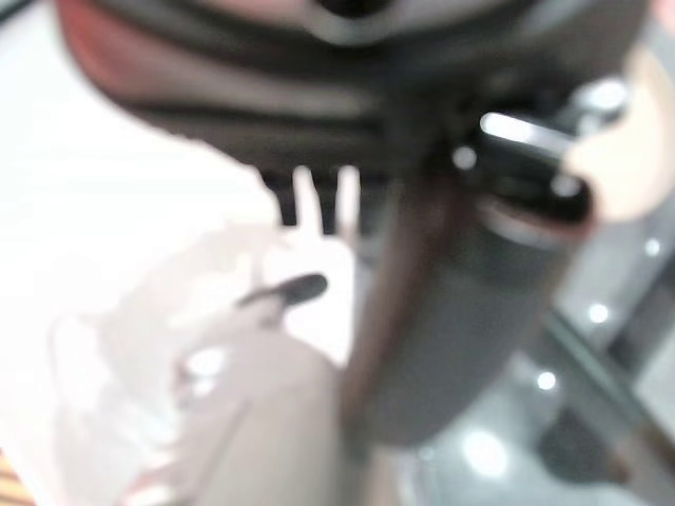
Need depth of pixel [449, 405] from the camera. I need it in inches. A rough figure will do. 3
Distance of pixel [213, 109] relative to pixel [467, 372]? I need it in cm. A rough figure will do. 7
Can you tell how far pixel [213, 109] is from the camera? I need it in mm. 50
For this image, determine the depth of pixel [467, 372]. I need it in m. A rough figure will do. 0.07
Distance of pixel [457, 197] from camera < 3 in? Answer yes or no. yes
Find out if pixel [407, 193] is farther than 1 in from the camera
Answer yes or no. yes
